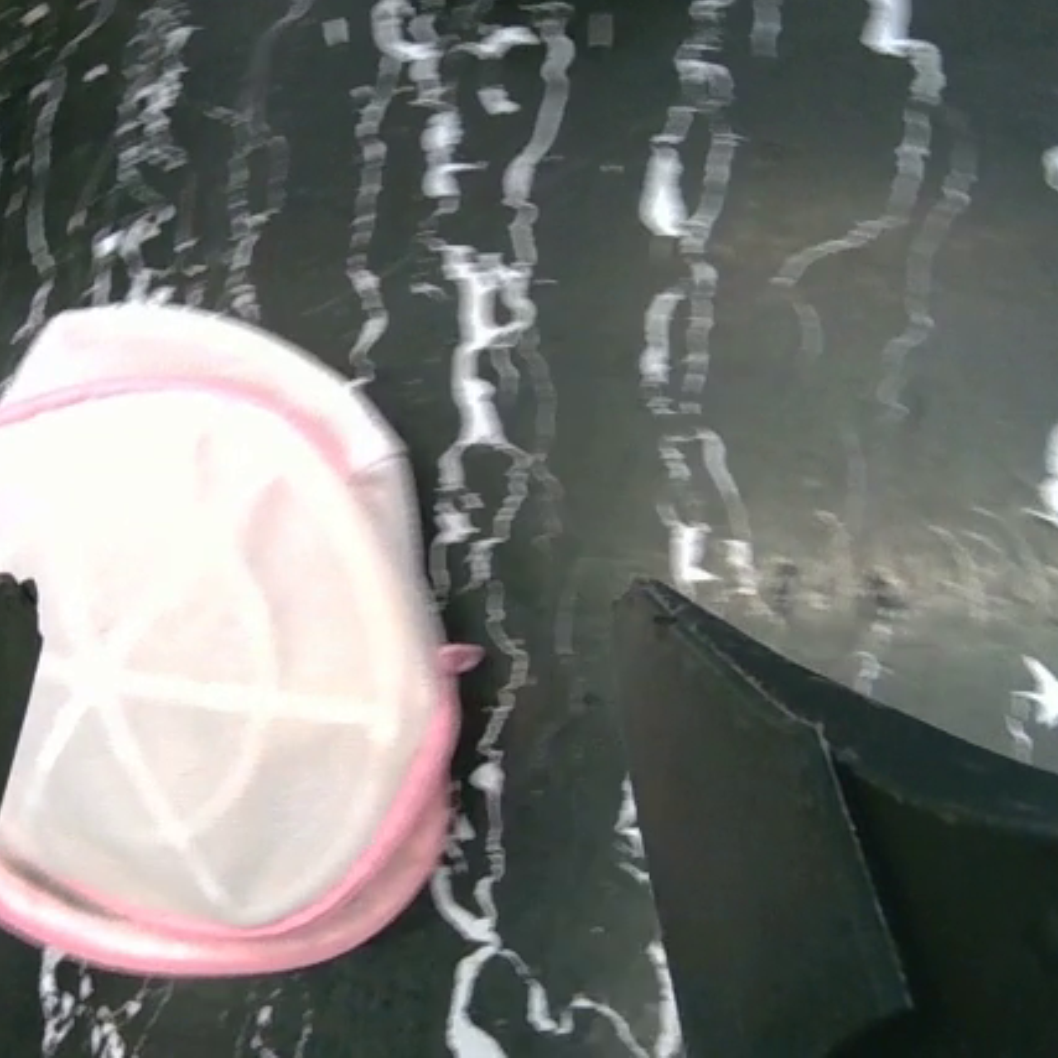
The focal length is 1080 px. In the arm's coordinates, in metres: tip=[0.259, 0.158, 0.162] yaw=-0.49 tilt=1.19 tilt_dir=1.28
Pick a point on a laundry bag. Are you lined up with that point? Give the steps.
Laundry bag: at (177, 476)
Spot straight below the gripper: (598, 678)
Offset right in the picture ≈ -0.089 m
Offset up in the picture ≈ 0.051 m
Picture right, in the arm's axes = (cos(yaw), sin(yaw)) = (cos(-0.49), sin(-0.49)) = (0.882, -0.471)
Picture up, in the arm's axes = (-sin(yaw), cos(yaw)) = (0.471, 0.882)
Move = offset right · picture right + offset up · picture up = -0.089 · (0.882, -0.471) + 0.051 · (0.471, 0.882) = (-0.054, 0.087) m
New position = tip + move = (0.259, 0.158) + (-0.054, 0.087) = (0.205, 0.245) m
Distance to move = √((-0.054)² + 0.087²) = 0.102 m
Lined up (within 0.02 m)? 0.102 ≥ 0.02, so no
